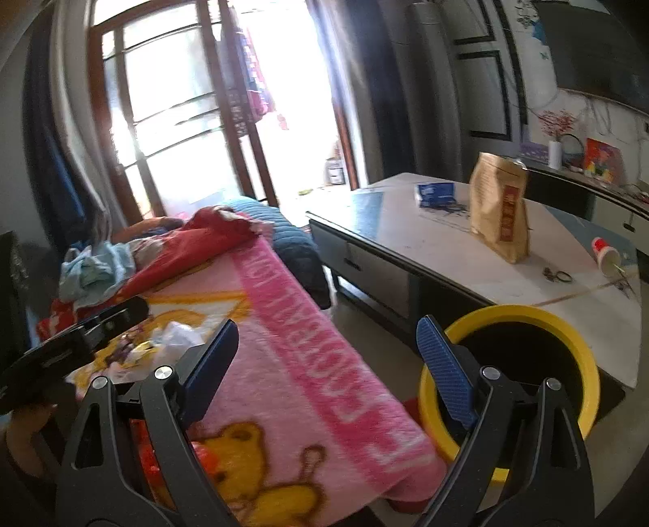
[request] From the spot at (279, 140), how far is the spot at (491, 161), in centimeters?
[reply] 221.8
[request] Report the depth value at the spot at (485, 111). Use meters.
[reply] 1.550
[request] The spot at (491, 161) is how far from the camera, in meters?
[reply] 0.484
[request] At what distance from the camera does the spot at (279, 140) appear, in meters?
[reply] 2.291
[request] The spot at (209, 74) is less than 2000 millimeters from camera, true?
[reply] yes
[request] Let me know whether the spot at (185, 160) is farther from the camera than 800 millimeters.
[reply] yes
